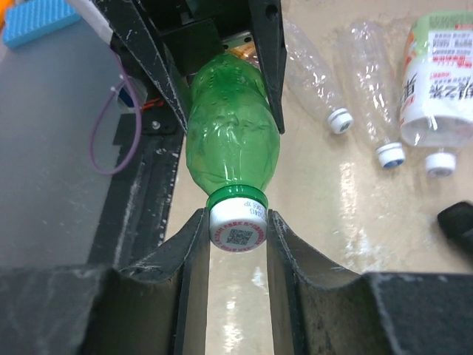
> Compared to 11 millimetres, is the white cap at (239,225) wider?
Yes.
> Of the green bottle and the white cap at (239,225), which sits deeper in the scene?
green bottle
